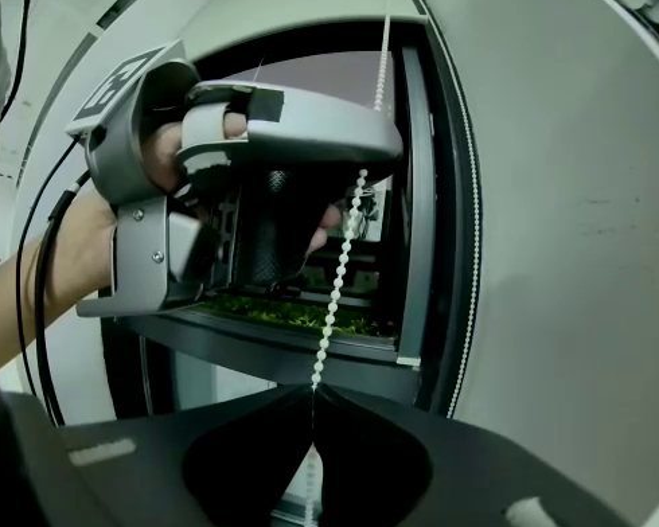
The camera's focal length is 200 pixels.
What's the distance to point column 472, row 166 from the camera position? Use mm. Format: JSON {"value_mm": 223}
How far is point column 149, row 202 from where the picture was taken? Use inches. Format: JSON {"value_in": 3.3}
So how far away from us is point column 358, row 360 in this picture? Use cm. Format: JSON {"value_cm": 26.5}
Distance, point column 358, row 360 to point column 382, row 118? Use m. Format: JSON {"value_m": 0.272}
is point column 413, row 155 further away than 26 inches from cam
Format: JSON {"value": false}
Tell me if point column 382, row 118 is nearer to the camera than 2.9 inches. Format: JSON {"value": false}
